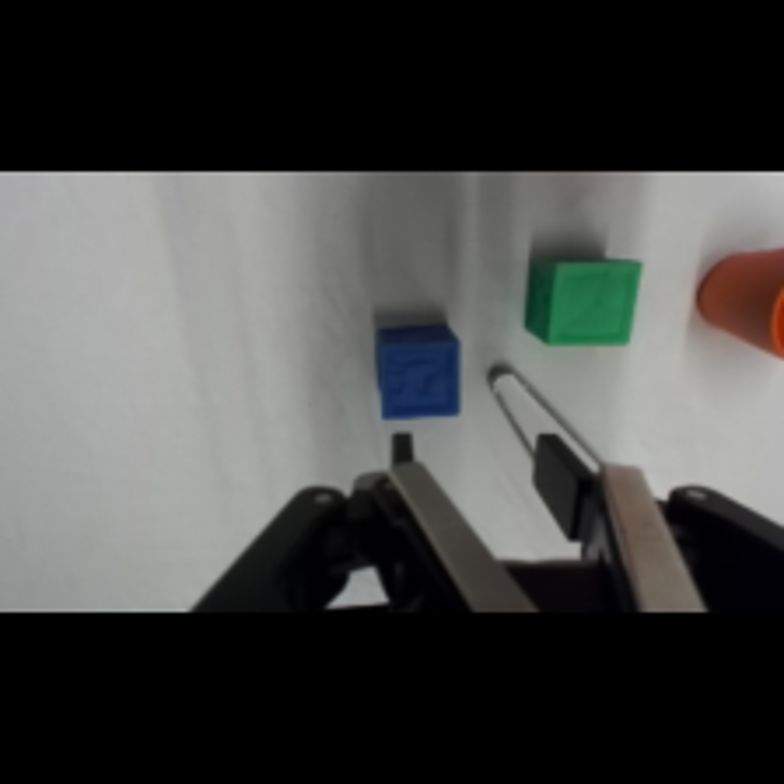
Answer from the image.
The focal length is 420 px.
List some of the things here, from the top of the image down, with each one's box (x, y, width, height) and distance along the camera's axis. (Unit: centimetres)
orange cup: [696, 252, 88, 108]; 27.9 cm
green cube block: [525, 259, 115, 87]; 27.8 cm
blue cube block: [378, 326, 84, 94]; 28.8 cm

